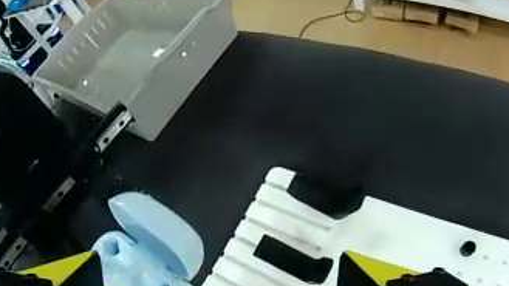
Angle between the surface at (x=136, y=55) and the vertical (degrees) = 88°
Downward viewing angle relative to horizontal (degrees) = 51°
